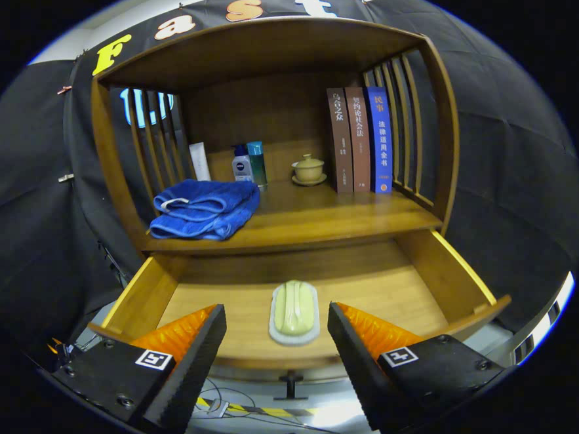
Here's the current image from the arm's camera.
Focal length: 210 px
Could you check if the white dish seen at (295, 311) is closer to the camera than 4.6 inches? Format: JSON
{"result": false}
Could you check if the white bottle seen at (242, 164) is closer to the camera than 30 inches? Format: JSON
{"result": true}
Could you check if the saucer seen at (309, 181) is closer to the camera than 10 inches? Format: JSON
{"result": false}
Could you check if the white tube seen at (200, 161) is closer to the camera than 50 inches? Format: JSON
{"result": true}
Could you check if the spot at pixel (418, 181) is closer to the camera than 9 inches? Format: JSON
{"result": false}
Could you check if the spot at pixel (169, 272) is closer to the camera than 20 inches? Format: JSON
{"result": true}
